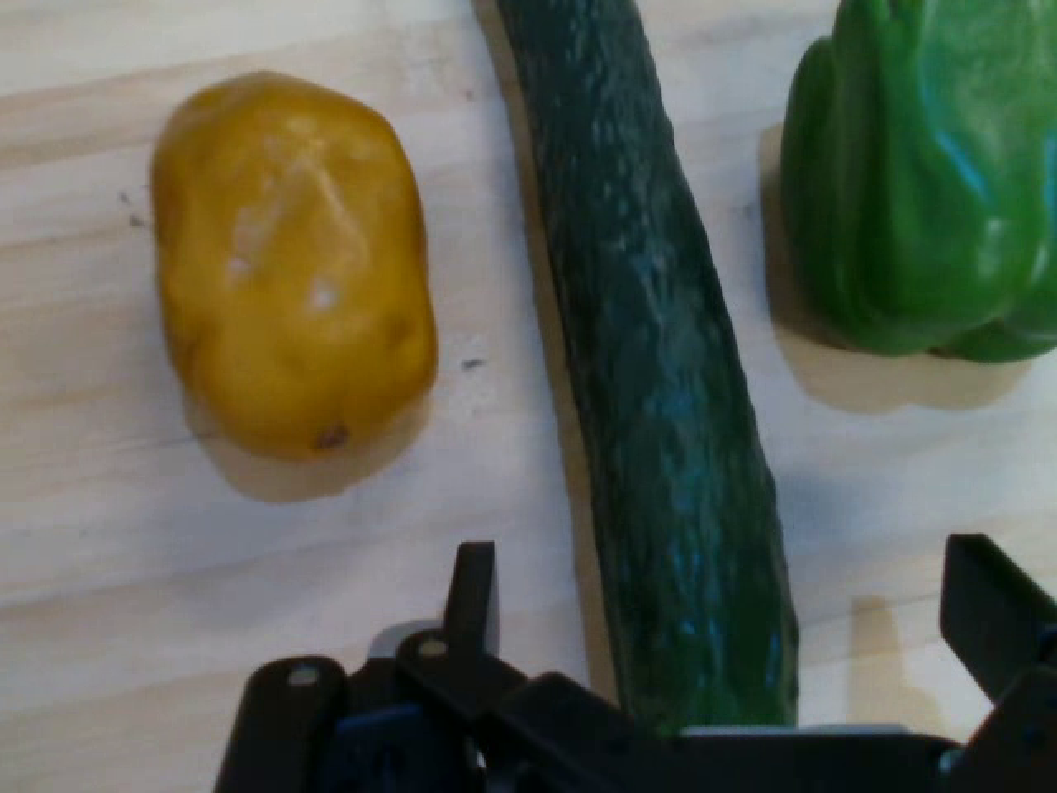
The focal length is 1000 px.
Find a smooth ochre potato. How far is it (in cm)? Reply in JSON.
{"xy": [288, 265], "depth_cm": 20.0}
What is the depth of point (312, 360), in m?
0.198
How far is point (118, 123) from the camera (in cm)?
27.6
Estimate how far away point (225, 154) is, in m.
0.207
